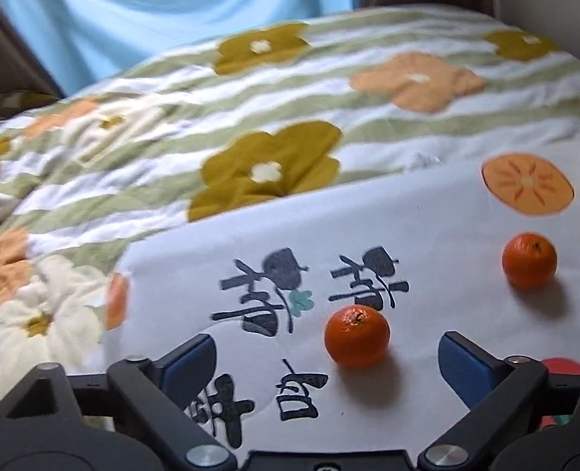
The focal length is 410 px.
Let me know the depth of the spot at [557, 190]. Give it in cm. It's 29.1cm away.
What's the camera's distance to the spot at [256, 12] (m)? The spot at [256, 12] sits about 1.364m away.
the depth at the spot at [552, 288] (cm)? 23.3cm.
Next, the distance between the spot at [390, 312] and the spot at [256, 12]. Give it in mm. My estimate is 1442mm.
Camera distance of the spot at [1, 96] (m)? The depth is 1.225m.
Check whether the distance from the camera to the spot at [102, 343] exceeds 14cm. Yes.
